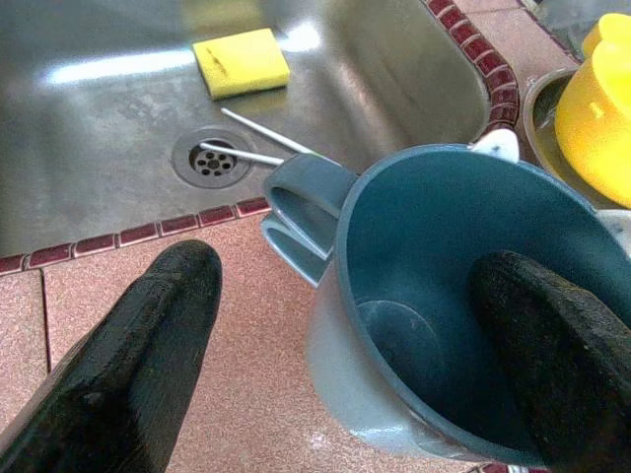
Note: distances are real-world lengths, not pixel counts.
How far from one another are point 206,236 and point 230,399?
0.256 feet

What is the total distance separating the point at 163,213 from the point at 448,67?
0.290 metres

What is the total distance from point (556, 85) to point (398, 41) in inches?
6.90

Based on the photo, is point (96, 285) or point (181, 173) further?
point (181, 173)

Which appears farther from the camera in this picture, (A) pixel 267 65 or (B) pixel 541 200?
(A) pixel 267 65

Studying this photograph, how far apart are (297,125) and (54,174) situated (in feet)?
0.818

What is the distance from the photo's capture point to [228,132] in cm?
43.7

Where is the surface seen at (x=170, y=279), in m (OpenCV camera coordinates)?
(-0.029, 0.009, 0.077)

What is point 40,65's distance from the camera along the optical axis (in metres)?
0.390

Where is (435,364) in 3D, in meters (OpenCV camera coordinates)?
(0.044, 0.048, 0.147)

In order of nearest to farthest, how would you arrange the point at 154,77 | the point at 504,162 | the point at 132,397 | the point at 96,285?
1. the point at 132,397
2. the point at 504,162
3. the point at 96,285
4. the point at 154,77

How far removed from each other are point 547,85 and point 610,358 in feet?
0.802

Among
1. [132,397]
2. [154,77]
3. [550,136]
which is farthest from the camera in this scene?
[154,77]

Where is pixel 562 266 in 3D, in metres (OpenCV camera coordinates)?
(0.072, 0.010, 0.115)

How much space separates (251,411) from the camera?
0.163 meters

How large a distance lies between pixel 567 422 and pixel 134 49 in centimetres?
49.6

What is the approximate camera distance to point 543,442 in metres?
0.073

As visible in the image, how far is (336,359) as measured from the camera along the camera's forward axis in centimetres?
10.0

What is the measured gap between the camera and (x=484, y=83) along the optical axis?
30.6cm

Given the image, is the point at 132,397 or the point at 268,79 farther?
the point at 268,79

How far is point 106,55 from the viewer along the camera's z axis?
16.60 inches

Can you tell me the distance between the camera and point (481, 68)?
0.309m

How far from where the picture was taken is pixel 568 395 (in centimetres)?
6.7
